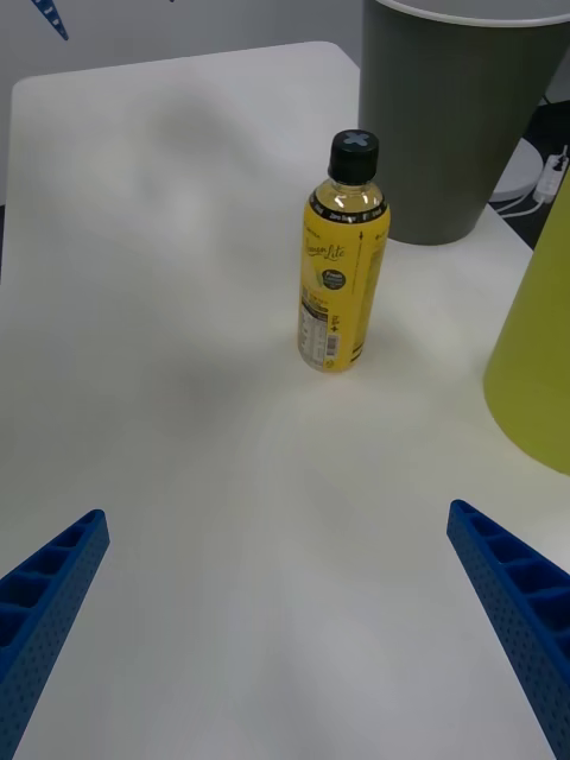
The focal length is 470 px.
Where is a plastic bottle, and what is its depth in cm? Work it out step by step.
Location: (342, 258)
Edges: (302, 248), (383, 253)
Size in the image = √((383 - 302)² + (253 - 248)²) = 81 px
Physical size ≈ 6.0 cm
Distance from the camera = focal length · physical size / size in the image = 470 · 6.0 / 81 = 34.8 cm
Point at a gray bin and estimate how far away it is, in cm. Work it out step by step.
Location: (456, 120)
Edges: (359, 122), (527, 122)
Size in the image = 527 - 359 = 168 px
Physical size ≈ 16.5 cm
Distance from the camera = focal length · physical size / size in the image = 470 · 16.5 / 168 = 46.2 cm
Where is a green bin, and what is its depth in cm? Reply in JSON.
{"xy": [538, 369], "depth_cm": 34.3}
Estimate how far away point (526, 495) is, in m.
0.37
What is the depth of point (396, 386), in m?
0.43
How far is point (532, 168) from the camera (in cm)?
187.9
